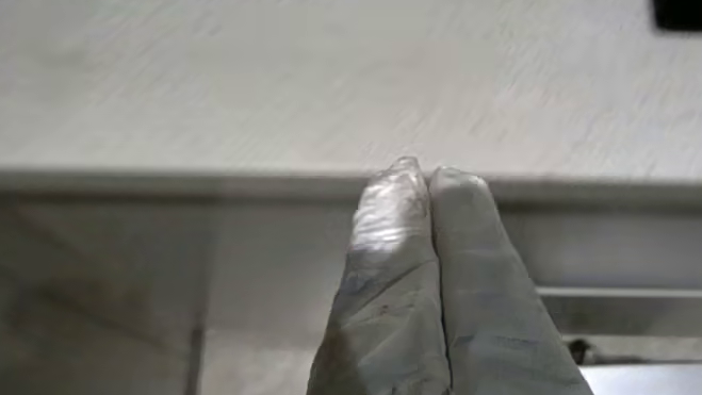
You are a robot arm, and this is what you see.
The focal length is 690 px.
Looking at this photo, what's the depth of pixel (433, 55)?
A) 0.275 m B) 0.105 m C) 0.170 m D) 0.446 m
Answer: D) 0.446 m
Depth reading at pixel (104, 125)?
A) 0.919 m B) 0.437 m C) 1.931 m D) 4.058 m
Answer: B) 0.437 m
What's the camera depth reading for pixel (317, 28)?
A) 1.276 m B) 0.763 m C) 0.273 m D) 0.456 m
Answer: D) 0.456 m
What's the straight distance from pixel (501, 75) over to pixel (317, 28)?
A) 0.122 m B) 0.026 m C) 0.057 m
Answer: A) 0.122 m
